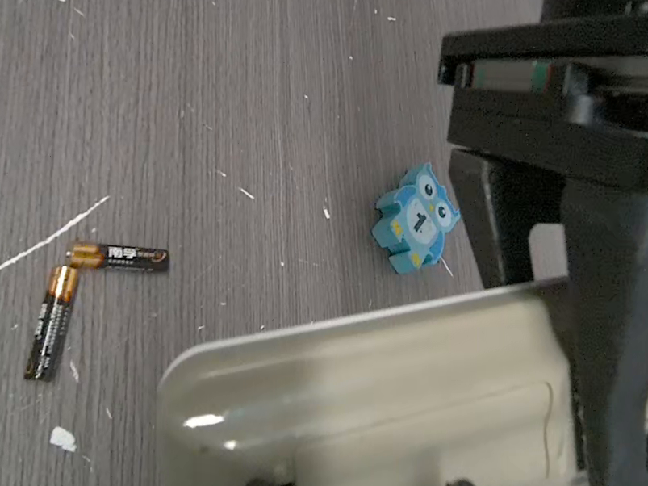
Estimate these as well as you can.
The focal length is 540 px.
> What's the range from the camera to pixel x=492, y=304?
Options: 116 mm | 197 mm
116 mm
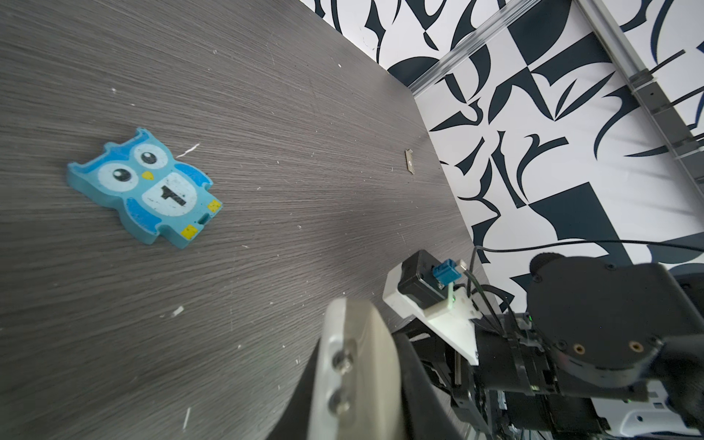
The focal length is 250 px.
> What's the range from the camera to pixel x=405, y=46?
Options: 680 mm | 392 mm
680 mm
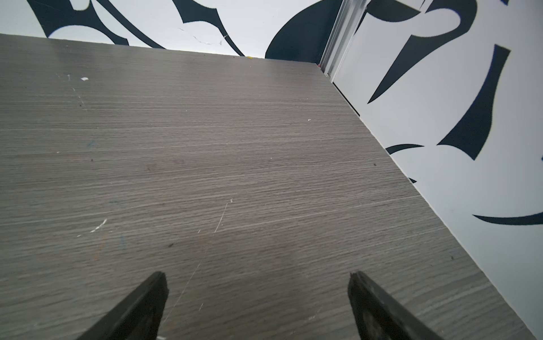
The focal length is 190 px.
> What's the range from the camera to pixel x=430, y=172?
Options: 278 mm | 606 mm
278 mm
